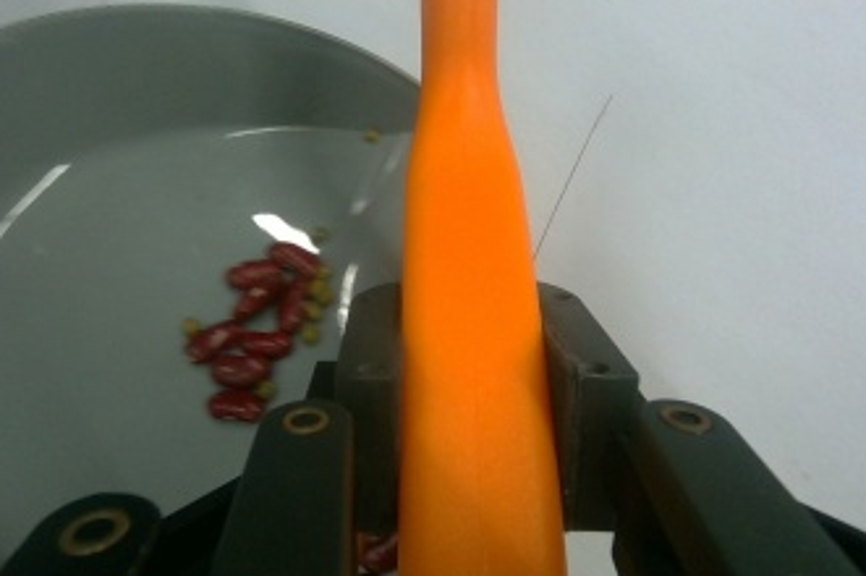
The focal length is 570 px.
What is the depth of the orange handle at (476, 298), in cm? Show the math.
True size: about 2.1 cm
Edge pixels: (405, 301), (538, 297)
Size in the image = sqrt((538 - 405)^2 + (301 - 297)^2) = 133 px
Depth = focal length * true size / size in the image = 570 * 2.1 / 133 = 9.0 cm
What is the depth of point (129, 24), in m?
0.158
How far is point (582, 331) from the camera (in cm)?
8.6
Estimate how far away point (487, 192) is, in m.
0.101
